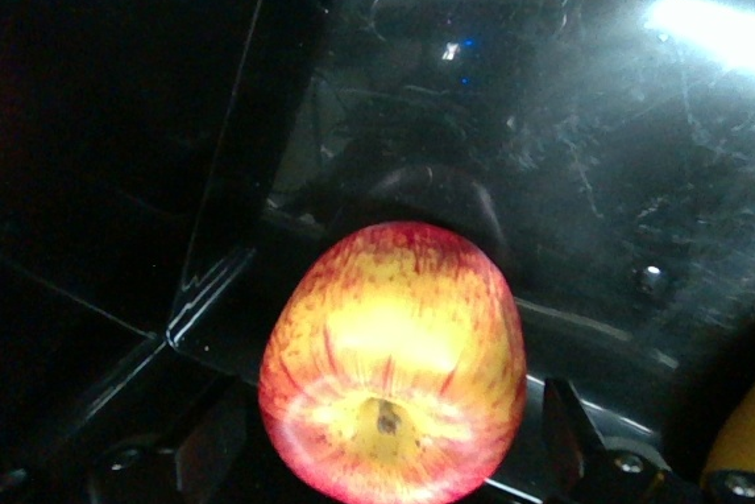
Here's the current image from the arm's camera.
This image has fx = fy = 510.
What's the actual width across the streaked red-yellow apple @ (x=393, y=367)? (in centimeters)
6.5 centimeters

